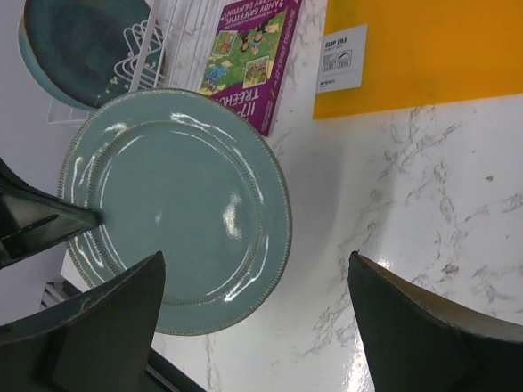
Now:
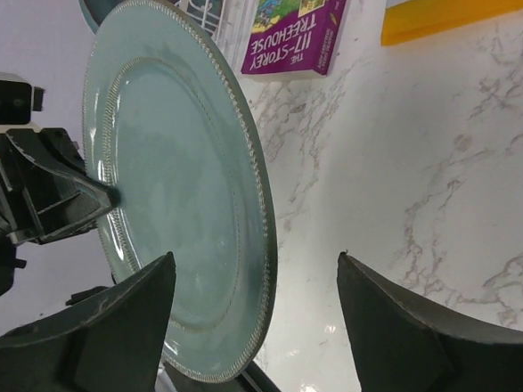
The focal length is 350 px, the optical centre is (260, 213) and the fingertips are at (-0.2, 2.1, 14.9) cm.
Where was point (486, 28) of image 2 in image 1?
[385, 116]
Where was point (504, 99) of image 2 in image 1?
[401, 166]
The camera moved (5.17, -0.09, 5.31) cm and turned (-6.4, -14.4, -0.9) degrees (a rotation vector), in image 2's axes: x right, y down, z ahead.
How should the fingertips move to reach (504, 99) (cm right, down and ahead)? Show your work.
Match in image 1: (401, 166)
Lens distortion: too large to triangulate
Depth by eye ≈ 23.2 cm
Right of the camera ≈ 16.5 cm
Down from the camera ≈ -7.7 cm
Offset = (right, down, depth) - fingertips = (16.5, -7.7, 23.2) - (-0.2, 2.1, 14.9) = (16.7, -9.8, 8.3) cm
Between the fingers? no
